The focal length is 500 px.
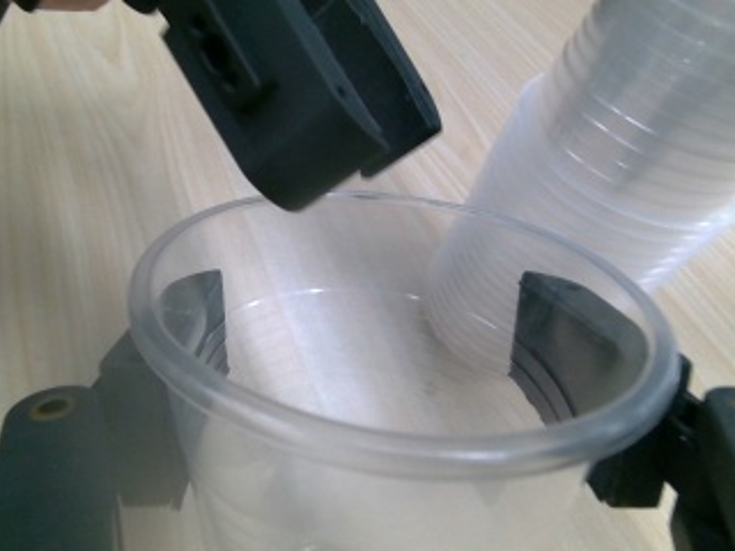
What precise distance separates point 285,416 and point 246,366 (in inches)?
4.52

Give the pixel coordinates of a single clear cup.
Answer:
(393,423)

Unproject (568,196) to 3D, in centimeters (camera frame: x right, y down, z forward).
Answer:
(5.5, -2.2, 14.2)

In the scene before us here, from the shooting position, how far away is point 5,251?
192 millimetres

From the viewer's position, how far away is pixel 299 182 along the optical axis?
8.4 cm

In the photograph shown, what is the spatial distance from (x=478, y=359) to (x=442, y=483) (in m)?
0.127

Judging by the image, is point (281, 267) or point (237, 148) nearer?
point (237, 148)

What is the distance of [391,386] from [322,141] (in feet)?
0.420

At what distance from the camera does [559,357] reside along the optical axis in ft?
0.411

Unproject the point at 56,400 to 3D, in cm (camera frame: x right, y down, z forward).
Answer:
(-4.3, 1.7, 6.5)

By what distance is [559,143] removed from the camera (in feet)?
0.463

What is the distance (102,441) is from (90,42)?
309 millimetres

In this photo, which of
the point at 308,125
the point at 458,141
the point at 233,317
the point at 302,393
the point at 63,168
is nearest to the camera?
the point at 308,125

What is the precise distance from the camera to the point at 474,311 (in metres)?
0.173

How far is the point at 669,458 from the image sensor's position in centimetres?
7.7

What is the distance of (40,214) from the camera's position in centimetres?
20.6

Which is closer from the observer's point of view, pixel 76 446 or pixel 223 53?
pixel 76 446

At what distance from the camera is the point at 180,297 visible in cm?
10.3
